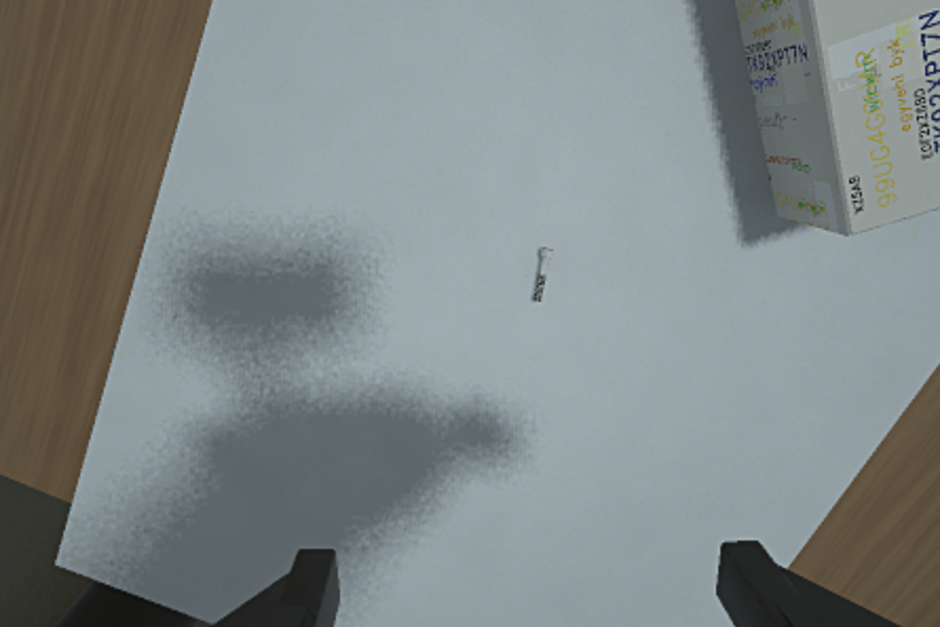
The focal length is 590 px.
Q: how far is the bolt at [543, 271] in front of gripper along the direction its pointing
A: approximately 5 inches
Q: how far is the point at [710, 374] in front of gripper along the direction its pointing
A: approximately 5 inches
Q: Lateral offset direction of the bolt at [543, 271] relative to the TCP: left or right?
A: right
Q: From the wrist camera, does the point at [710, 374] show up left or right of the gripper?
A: right
